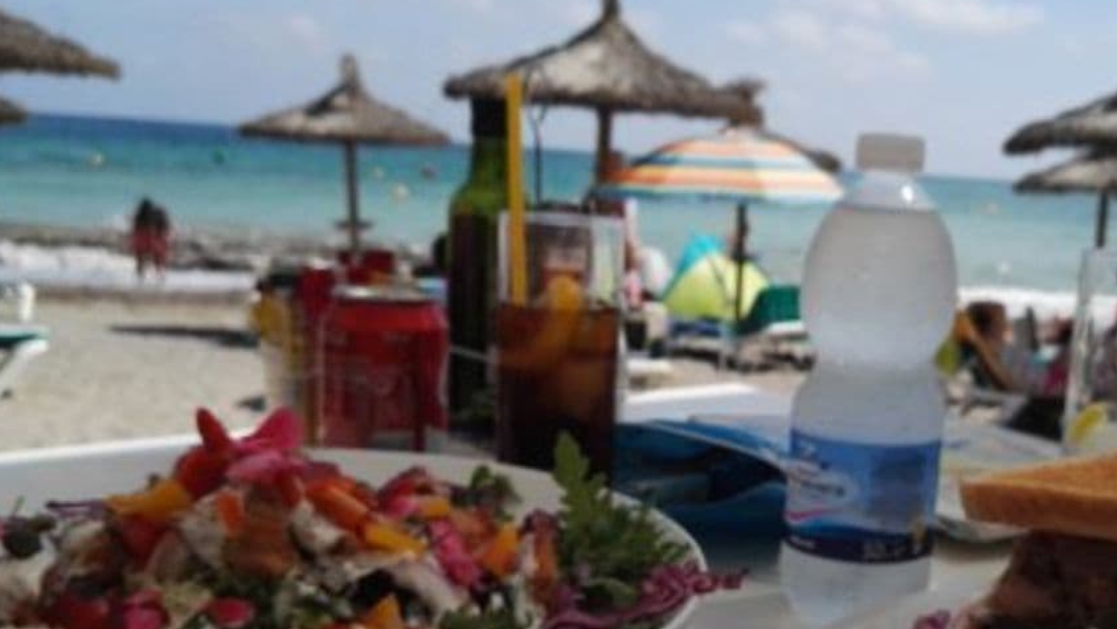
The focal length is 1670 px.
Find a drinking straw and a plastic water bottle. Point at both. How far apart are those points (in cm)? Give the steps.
Drinking straw: pixel (515, 188), depth ~ 86.2 cm
Plastic water bottle: pixel (868, 391), depth ~ 88.3 cm
Gap across the image ~ 21.1 cm
Depth gap = 88.3 - 86.2 = 2.1 cm
Straight-line distance = sqrt(gap across the image**2 + depth gap**2) = sqrt(21.1**2 + 2.1**2) = 21.2 cm
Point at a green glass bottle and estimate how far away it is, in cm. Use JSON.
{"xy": [477, 265], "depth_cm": 104.7}
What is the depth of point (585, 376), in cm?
88.4
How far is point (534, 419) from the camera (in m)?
0.89
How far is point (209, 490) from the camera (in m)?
0.66
